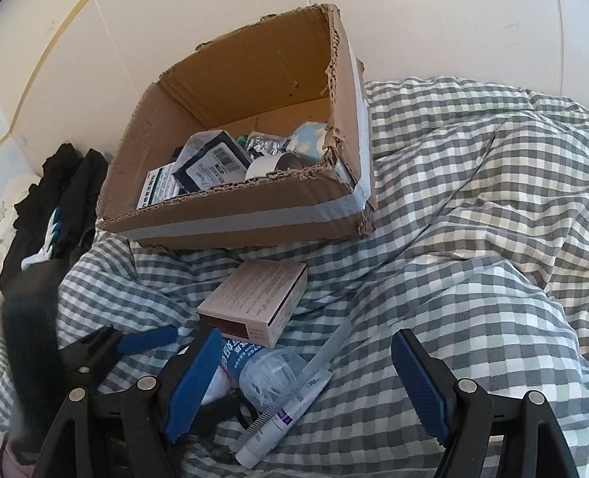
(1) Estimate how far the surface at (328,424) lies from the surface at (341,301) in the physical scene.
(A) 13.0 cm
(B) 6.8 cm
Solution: A
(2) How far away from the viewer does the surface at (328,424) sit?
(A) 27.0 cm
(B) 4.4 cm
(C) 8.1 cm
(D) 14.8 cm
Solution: D
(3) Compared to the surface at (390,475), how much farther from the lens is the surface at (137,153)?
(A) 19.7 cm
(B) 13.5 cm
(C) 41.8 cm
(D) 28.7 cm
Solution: A
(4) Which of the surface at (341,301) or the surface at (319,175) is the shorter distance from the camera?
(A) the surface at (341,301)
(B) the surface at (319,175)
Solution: B
